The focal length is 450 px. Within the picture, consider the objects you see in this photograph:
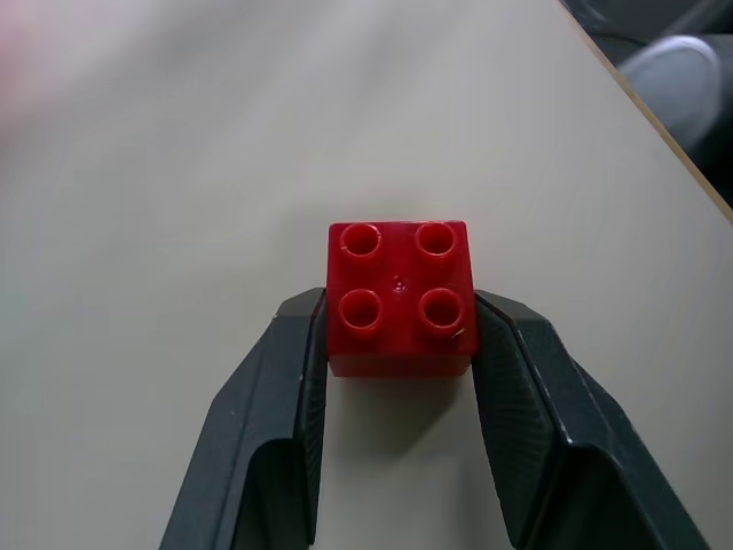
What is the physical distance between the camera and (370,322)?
0.091 meters

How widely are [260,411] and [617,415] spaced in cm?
5.0

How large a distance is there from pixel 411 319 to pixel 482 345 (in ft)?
0.050

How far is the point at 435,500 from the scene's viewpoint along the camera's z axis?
90 millimetres

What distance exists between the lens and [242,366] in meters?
0.071

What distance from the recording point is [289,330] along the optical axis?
7.9cm

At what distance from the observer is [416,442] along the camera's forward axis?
0.309 feet

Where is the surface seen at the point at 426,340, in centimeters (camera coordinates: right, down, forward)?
(1.2, 1.3, 8.9)

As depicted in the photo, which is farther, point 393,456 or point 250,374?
point 393,456

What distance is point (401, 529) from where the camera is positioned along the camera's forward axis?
8.9 centimetres

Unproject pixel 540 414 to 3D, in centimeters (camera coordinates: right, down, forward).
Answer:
(2.4, 1.9, 6.3)

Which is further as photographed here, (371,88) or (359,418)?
(371,88)

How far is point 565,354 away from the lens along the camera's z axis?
0.233 feet

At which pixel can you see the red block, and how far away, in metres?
[400,298], 0.092 metres

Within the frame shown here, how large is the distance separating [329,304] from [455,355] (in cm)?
2.7

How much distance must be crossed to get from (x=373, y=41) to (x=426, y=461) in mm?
147

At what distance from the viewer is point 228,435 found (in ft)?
0.202

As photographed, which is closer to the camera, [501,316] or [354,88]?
[501,316]
